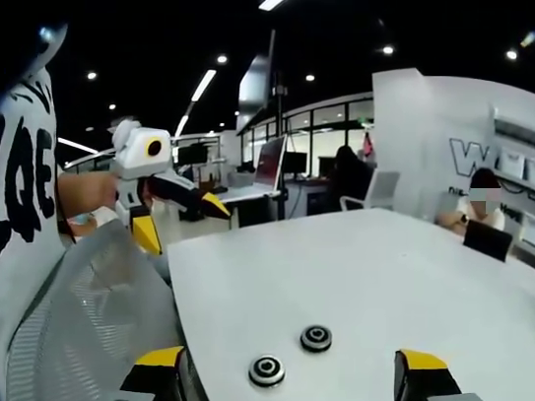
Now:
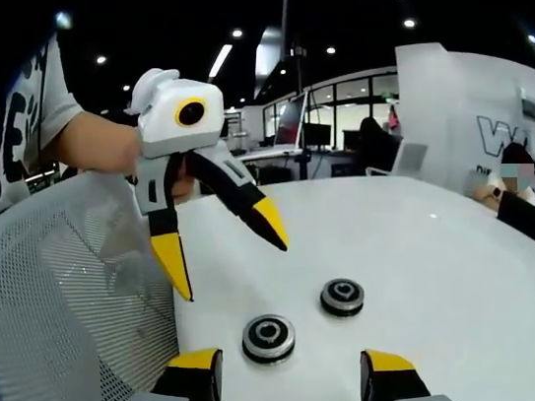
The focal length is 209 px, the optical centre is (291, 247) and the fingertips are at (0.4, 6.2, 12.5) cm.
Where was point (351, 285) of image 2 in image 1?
[322, 330]
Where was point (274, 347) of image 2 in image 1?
[271, 376]
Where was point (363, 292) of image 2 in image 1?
[331, 334]
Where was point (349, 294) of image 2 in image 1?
[321, 336]
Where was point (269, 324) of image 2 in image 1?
[267, 361]
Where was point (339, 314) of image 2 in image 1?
[314, 351]
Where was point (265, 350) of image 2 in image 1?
[265, 378]
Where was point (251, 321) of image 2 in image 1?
[254, 359]
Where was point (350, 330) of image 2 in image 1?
[323, 363]
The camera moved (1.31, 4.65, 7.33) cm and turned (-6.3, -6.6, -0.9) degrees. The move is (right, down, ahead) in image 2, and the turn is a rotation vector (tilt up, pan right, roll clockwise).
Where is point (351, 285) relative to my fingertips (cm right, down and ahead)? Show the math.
Match in image 1: (322, 330)
Lens distortion: too large to triangulate
Depth by eye ≈ 20.4 cm
Right of the camera ≈ 6.0 cm
Down from the camera ≈ 3.8 cm
Offset = (right, down, depth) - fingertips = (6.0, 3.8, 20.4) - (0.4, 6.2, 12.5) = (5.6, -2.4, 7.9) cm
Is that point where the fingertips would close? no
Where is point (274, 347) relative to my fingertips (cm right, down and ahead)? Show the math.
Match in image 1: (271, 376)
Lens distortion: too large to triangulate
Depth by eye ≈ 14.2 cm
Right of the camera ≈ -1.3 cm
Down from the camera ≈ 7.4 cm
Offset = (right, down, depth) - fingertips = (-1.3, 7.4, 14.2) - (0.4, 6.2, 12.5) = (-1.7, 1.2, 1.7) cm
Is that point where the fingertips would close? no
